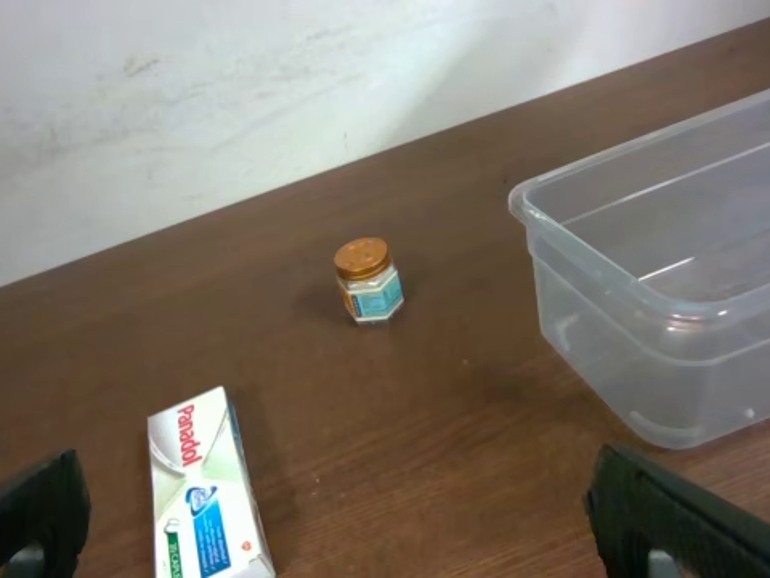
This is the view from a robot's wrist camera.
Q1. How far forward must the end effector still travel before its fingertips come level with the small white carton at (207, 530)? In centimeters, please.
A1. 10.1 cm

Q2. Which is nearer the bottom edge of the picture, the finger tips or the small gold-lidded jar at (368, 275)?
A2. the finger tips

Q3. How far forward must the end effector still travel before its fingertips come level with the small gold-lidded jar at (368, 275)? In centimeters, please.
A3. 25.8 cm

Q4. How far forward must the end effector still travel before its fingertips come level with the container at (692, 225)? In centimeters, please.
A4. 24.2 cm

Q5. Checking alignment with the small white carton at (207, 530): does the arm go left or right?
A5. left

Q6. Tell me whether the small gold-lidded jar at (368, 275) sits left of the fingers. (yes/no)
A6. no

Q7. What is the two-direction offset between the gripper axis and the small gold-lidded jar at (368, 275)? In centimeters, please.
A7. 1.7 cm right, then 7.7 cm down

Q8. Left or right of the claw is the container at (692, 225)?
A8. right

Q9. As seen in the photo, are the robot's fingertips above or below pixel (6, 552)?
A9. above

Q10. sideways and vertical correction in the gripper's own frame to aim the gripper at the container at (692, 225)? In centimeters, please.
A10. 22.1 cm right, then 3.5 cm down

